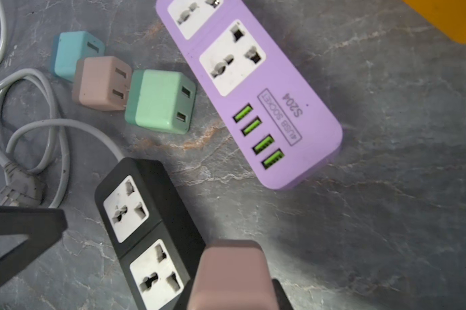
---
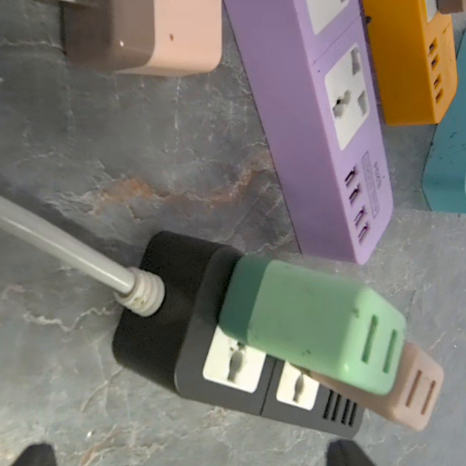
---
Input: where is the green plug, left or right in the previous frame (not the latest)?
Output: left
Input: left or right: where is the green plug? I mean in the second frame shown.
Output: right
